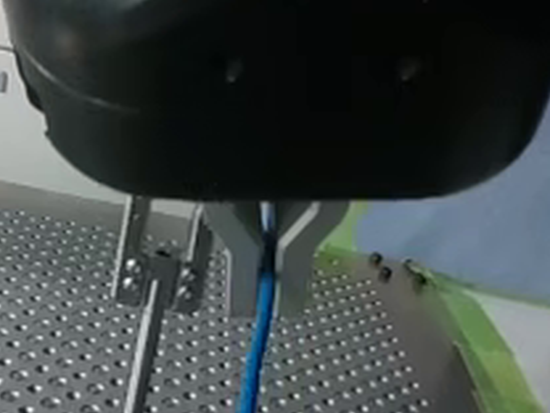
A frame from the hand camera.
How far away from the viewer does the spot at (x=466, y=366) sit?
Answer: approximately 54.6 cm
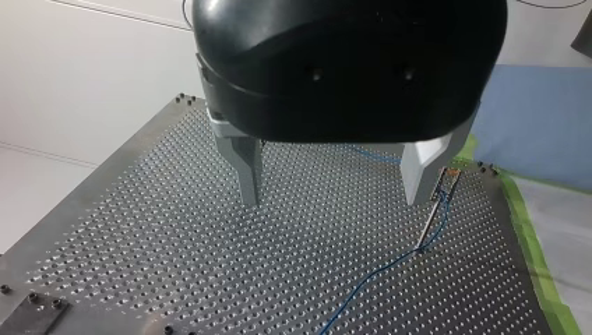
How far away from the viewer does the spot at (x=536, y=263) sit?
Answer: approximately 77.1 cm
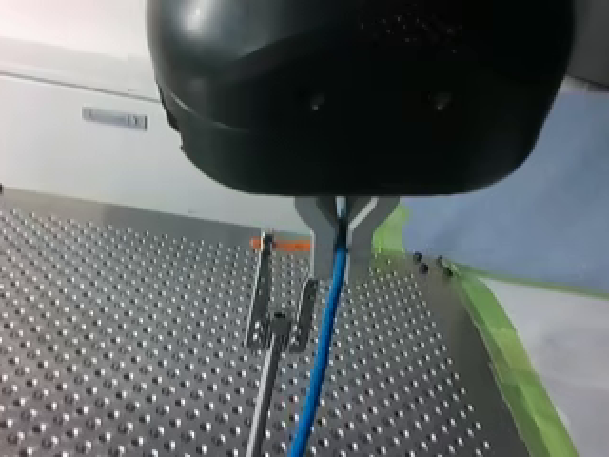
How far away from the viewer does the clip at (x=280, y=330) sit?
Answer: approximately 28.8 cm
